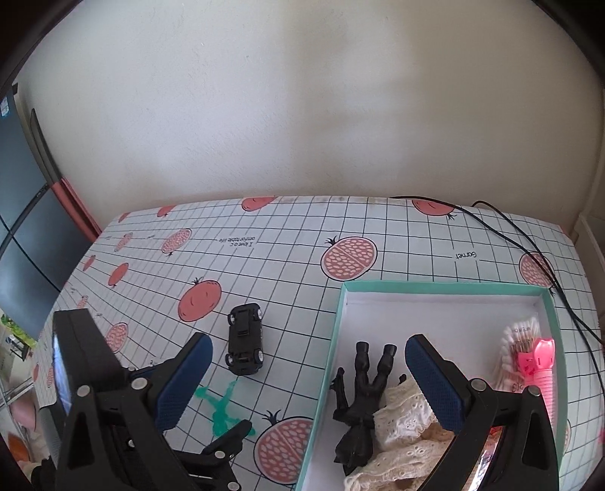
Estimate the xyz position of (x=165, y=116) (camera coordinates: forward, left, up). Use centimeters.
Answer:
(37.2, 31.7, 33.8)

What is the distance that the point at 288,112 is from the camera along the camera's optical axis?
1.058ft

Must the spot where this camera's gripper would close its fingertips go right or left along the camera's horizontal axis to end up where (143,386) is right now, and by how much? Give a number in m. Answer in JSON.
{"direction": "left", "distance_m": 0.056}

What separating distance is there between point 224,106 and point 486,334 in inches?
20.13

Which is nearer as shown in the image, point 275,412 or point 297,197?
point 275,412

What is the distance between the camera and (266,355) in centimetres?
21.1

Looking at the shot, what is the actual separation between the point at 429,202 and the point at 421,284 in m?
0.170

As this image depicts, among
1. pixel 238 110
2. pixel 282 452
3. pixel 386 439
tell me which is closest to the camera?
pixel 386 439

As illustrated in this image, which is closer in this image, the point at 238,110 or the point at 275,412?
the point at 275,412

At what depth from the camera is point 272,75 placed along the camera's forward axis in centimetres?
27.3

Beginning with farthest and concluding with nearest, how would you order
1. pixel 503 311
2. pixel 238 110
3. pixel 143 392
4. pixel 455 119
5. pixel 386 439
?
pixel 238 110 > pixel 455 119 > pixel 503 311 > pixel 386 439 > pixel 143 392

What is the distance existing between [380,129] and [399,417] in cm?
36.1

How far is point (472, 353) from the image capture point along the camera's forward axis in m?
0.157

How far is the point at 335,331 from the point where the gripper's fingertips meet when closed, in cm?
6.0

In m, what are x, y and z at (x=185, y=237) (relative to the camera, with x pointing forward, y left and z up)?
(0.386, 0.222, 0.054)

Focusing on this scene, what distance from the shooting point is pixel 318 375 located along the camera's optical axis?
0.187 meters

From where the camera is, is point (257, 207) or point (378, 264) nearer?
point (378, 264)

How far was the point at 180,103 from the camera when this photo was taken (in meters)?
0.341

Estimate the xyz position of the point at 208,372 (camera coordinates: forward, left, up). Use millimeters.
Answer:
(209, 102, -111)

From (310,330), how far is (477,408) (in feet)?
0.586

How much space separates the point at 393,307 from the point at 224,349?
176 millimetres

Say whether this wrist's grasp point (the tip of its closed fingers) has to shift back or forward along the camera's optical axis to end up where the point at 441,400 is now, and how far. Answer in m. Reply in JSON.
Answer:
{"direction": "back", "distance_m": 0.064}

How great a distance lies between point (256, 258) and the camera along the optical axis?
30.2 centimetres

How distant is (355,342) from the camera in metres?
0.196

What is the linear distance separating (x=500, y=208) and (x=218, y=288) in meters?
0.479

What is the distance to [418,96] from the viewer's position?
0.773 ft

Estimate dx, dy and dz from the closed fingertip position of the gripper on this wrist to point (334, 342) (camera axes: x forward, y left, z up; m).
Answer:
(0.049, -0.021, -0.025)
